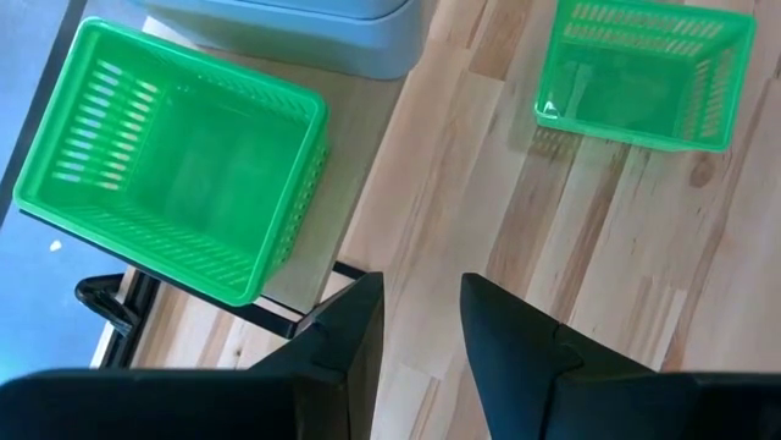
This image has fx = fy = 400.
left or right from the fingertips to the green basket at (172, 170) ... left
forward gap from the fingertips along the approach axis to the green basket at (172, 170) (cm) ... 16.9
